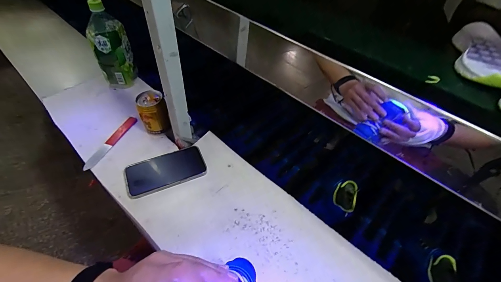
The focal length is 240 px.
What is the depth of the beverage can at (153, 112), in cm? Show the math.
Edges: (146, 90), (160, 133)
Real size across the line of sight ≈ 10.8 cm
Apparent size = sqrt((160 - 146)^2 + (133 - 90)^2) = 45 px
Distance = focal length * real size / apparent size = 240 * 10.8 / 45 = 57.6 cm
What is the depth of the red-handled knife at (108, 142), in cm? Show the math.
Edges: (134, 117), (83, 170)
Real size across the line of sight ≈ 17.4 cm
Apparent size = sqrt((134 - 83)^2 + (170 - 117)^2) = 74 px
Distance = focal length * real size / apparent size = 240 * 17.4 / 74 = 56.4 cm
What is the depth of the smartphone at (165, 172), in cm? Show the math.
Edges: (126, 184), (203, 159)
Real size across the line of sight ≈ 17.7 cm
Apparent size = sqrt((203 - 126)^2 + (184 - 159)^2) = 81 px
Distance = focal length * real size / apparent size = 240 * 17.7 / 81 = 52.4 cm
